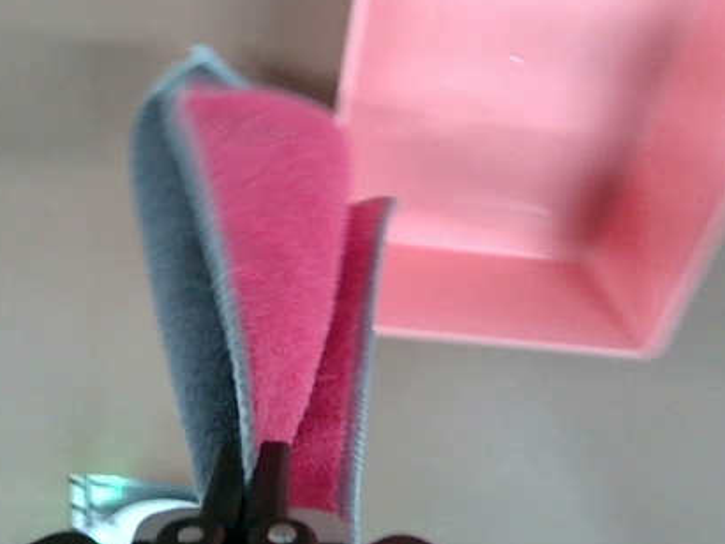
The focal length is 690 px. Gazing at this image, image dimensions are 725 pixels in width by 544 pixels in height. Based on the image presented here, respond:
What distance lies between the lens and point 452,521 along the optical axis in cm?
73.7

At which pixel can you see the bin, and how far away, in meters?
(528, 126), 0.495 meters

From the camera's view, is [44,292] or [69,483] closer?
[44,292]

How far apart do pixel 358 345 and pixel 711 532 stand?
73.7 cm

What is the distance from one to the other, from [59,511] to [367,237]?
621mm

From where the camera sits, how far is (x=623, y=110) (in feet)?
1.621

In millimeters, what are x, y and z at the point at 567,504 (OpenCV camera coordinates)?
(209, 238, 734)

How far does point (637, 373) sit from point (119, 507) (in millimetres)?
518

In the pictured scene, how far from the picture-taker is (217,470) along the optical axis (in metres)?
0.144

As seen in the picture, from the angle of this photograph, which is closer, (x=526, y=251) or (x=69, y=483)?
(x=526, y=251)

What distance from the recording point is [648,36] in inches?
18.31

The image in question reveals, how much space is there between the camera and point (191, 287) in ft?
0.612

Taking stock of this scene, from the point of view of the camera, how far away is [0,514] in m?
0.683

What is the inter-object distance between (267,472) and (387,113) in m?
0.372

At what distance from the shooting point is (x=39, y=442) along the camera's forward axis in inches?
24.80

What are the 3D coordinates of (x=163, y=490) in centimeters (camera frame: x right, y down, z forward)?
(-20.0, 21.8, 67.9)

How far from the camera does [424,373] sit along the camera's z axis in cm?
61.8

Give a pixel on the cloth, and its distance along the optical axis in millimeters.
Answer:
[261, 269], 179 millimeters

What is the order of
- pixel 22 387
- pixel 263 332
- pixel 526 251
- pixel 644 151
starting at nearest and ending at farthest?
pixel 263 332, pixel 644 151, pixel 526 251, pixel 22 387
